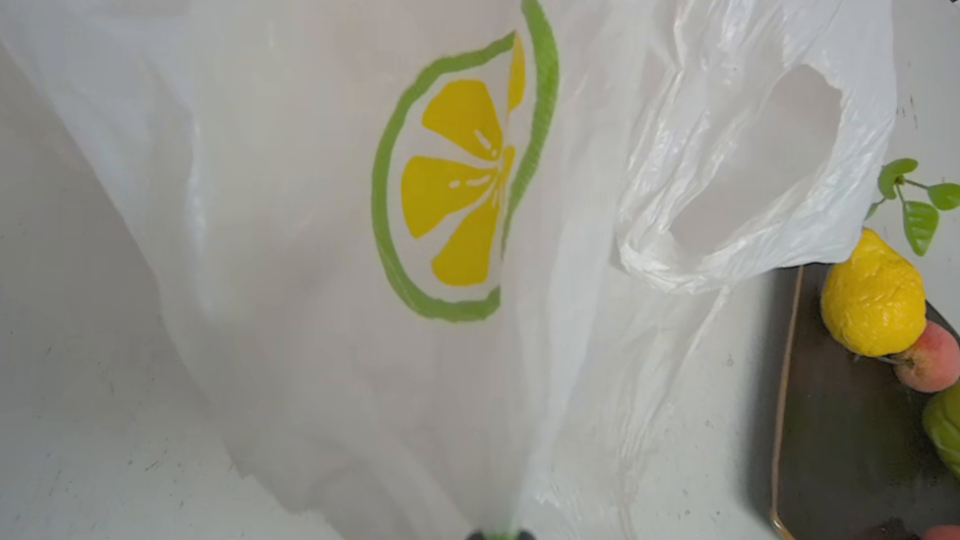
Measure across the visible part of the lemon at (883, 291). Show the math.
Actual span ≈ 5.6 cm
Edge pixels: (841, 342), (909, 262)
Span in pixels = √((909 − 841)² + (342 − 262)²) = 105 px
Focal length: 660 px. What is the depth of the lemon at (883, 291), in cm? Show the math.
Distance from the camera = focal length × actual span / span in pixels = 660 × 5.6 / 105 = 35.2 cm
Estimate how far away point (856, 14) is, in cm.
16.6
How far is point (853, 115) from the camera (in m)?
0.17
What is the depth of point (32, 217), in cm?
19.8
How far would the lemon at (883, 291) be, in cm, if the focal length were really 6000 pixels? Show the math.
Distance from the camera = focal length × actual span / span in pixels = 6000 × 5.6 / 105 = 320.0 cm
